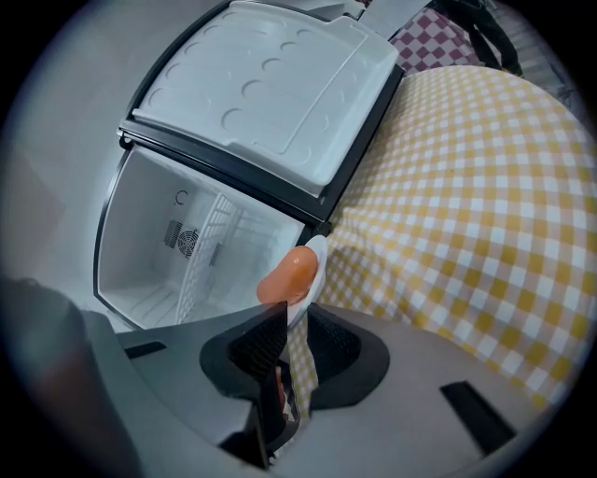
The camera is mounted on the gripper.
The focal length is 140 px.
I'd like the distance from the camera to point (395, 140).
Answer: 166 millimetres
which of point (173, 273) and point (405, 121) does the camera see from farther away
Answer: Point (173, 273)
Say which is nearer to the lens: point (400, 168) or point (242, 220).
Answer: Point (400, 168)
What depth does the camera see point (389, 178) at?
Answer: 161 millimetres
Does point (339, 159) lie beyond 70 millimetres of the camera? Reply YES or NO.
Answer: YES
